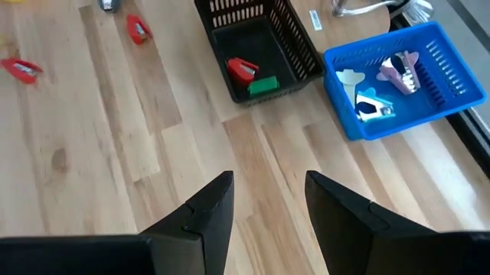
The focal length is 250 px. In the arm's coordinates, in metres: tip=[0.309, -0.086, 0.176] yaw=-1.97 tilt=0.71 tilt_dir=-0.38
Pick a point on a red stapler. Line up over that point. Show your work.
Red stapler: pixel (243, 69)
Where the gripper would land: (260, 208)
Offset right in the picture: about -0.021 m
Offset up in the picture: about 0.169 m
Picture right, in the arm's axes = (cos(yaw), sin(yaw)) = (cos(-1.97), sin(-1.97)) = (-0.389, -0.921)
Picture up, in the arm's axes = (-sin(yaw), cos(yaw)) = (0.921, -0.389)
Move = offset right * picture right + offset up * picture up = -0.021 * (-0.389, -0.921) + 0.169 * (0.921, -0.389) = (0.164, -0.046) m
Target = tip + move = (0.309, -0.086) + (0.164, -0.046) = (0.473, -0.132) m
Distance to move = sqrt(0.164^2 + (-0.046)^2) = 0.170 m
Lined up before the move (within 0.02 m)? 0.170 >= 0.02, so no
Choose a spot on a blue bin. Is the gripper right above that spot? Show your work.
Blue bin: pixel (429, 85)
Where the gripper would land: (260, 208)
Offset right in the picture: about 0.221 m
Offset up in the picture: about 0.154 m
Picture right, in the arm's axes = (cos(yaw), sin(yaw)) = (cos(-1.97), sin(-1.97)) = (-0.389, -0.921)
Picture up, in the arm's axes = (-sin(yaw), cos(yaw)) = (0.921, -0.389)
Move = offset right * picture right + offset up * picture up = 0.221 * (-0.389, -0.921) + 0.154 * (0.921, -0.389) = (0.056, -0.263) m
Target = tip + move = (0.309, -0.086) + (0.056, -0.263) = (0.365, -0.349) m
Distance to move = sqrt(0.056^2 + (-0.263)^2) = 0.269 m
Lined up (within 0.02 m)? 0.269 >= 0.02, so no
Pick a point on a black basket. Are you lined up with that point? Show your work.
Black basket: pixel (223, 24)
Where the gripper would land: (260, 208)
Offset right in the picture: about -0.051 m
Offset up in the picture: about 0.248 m
Picture right, in the arm's axes = (cos(yaw), sin(yaw)) = (cos(-1.97), sin(-1.97)) = (-0.389, -0.921)
Picture up, in the arm's axes = (-sin(yaw), cos(yaw)) = (0.921, -0.389)
Move = offset right * picture right + offset up * picture up = -0.051 * (-0.389, -0.921) + 0.248 * (0.921, -0.389) = (0.248, -0.050) m
Target = tip + move = (0.309, -0.086) + (0.248, -0.050) = (0.557, -0.136) m
Distance to move = sqrt(0.248^2 + (-0.050)^2) = 0.253 m
Lined up (within 0.02 m)? 0.253 >= 0.02, so no
